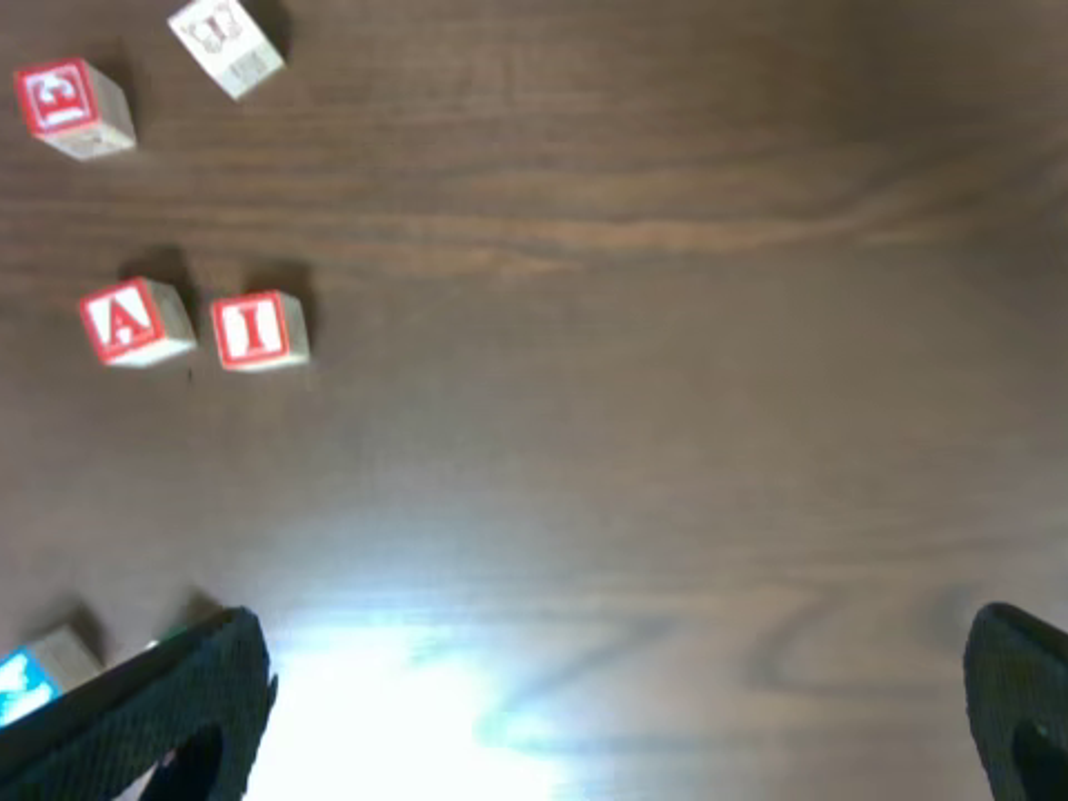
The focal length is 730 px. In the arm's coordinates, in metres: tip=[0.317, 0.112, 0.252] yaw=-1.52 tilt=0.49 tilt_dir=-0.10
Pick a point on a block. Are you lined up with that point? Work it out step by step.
Block: at (72, 99)
Where the gripper would land: (568, 495)
Gap right in the image ≈ -0.219 m
Gap up in the image ≈ 0.177 m
Image right, in the arm's axes = (cos(yaw), sin(yaw)) = (cos(-1.52), sin(-1.52)) = (0.051, -0.999)
Image up, in the arm's axes = (-sin(yaw), cos(yaw)) = (0.999, 0.051)
Move = gap right * image right + gap up * image up = -0.219 * (0.051, -0.999) + 0.177 * (0.999, 0.051) = (0.166, 0.228) m
Target = tip + move = (0.317, 0.112) + (0.166, 0.228) = (0.483, 0.340) m
Distance to move = sqrt(0.166^2 + 0.228^2) = 0.282 m
Lined up (within 0.02 m)? 0.282 >= 0.02, so no
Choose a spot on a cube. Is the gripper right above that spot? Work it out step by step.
Cube: at (261, 330)
Where the gripper would land: (568, 495)
Gap right in the image ≈ -0.137 m
Gap up in the image ≈ 0.077 m
Image right, in the arm's axes = (cos(yaw), sin(yaw)) = (cos(-1.52), sin(-1.52)) = (0.051, -0.999)
Image up, in the arm's axes = (-sin(yaw), cos(yaw)) = (0.999, 0.051)
Move = gap right * image right + gap up * image up = -0.137 * (0.051, -0.999) + 0.077 * (0.999, 0.051) = (0.070, 0.141) m
Target = tip + move = (0.317, 0.112) + (0.070, 0.141) = (0.387, 0.253) m
Distance to move = sqrt(0.070^2 + 0.141^2) = 0.157 m
Lined up (within 0.02 m)? 0.157 >= 0.02, so no
